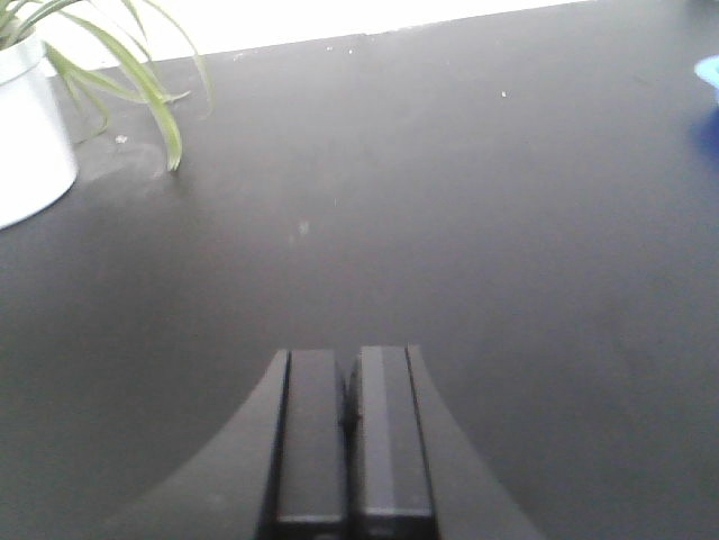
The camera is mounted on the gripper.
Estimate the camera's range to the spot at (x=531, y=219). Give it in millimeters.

Approximately 374 mm.

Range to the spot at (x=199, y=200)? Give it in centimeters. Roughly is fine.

I'd say 46 cm.

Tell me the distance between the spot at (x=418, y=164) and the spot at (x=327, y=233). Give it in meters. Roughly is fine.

Straight line: 0.11 m.

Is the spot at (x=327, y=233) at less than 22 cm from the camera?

no

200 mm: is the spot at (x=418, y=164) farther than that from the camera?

yes

